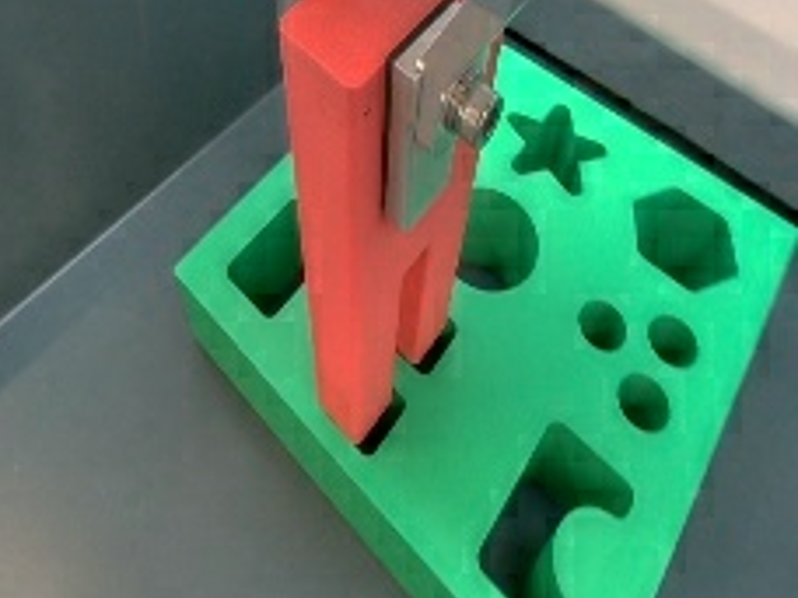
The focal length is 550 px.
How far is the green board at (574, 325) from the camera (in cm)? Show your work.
True size ≈ 24.1 cm
Endpoints: (348, 516), (737, 189)
Apparent size = sqrt((737 - 348)^2 + (516 - 189)^2) = 508 px
Depth = focal length * true size / apparent size = 550 * 24.1 / 508 = 26.1 cm
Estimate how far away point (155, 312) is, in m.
0.322
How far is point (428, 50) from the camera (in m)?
0.110
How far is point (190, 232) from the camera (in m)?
0.350
